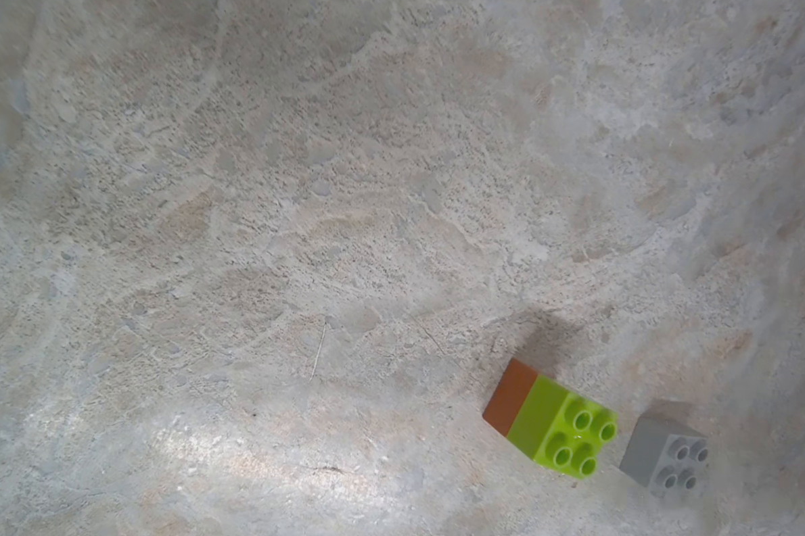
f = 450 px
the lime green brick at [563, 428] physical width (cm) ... 3.7
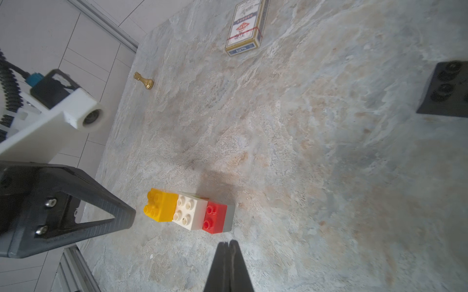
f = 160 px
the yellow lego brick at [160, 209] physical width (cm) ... 3.6
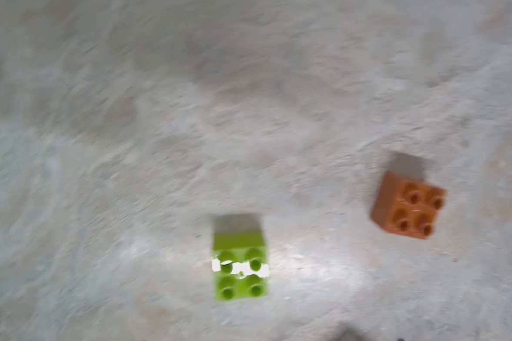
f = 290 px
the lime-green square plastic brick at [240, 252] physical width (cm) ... 3.1
